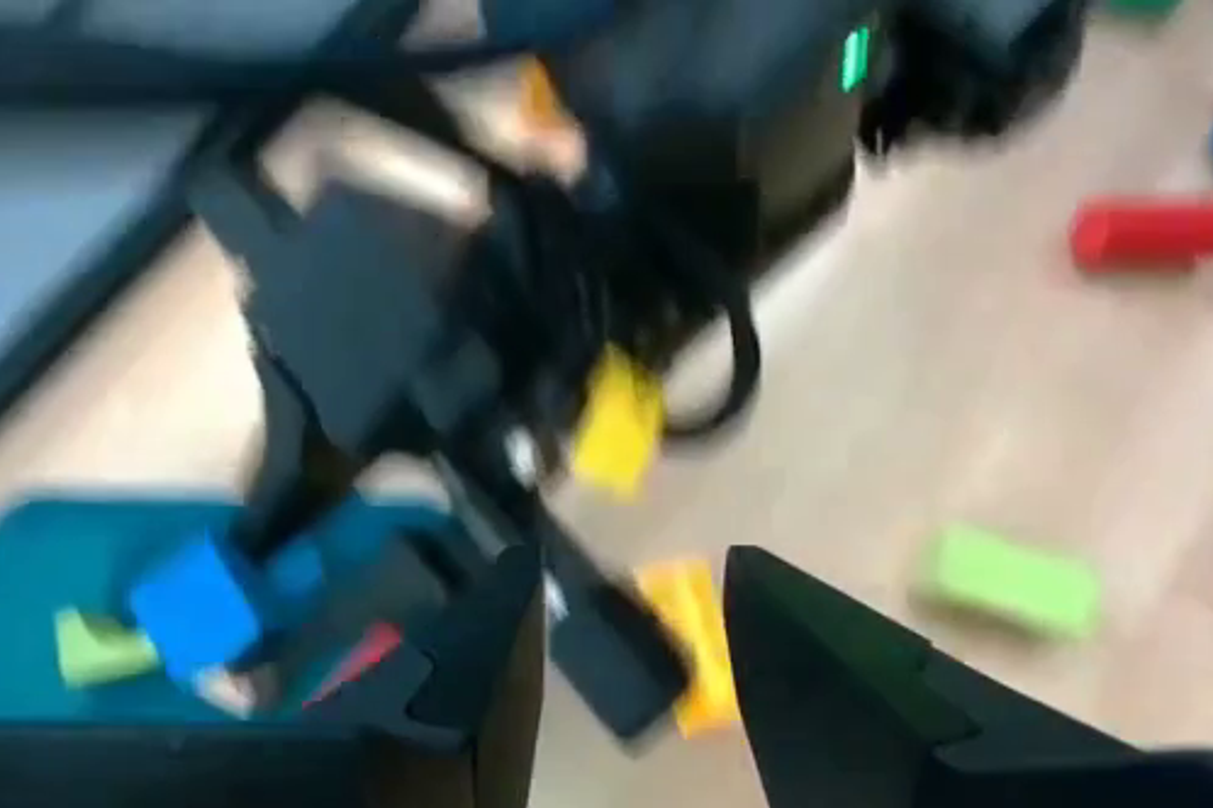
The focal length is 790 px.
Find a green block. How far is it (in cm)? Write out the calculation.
Location: (1026, 585)
Edges: (936, 557), (1096, 608)
Size in pixels = √((1096 - 936)² + (608 - 557)²) = 168 px
Real size ≈ 6.6 cm
Depth = focal length × real size / size in pixels = 790 × 6.6 / 168 = 31.0 cm
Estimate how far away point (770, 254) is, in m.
0.19
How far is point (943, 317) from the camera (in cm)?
38.3
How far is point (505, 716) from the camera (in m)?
0.07
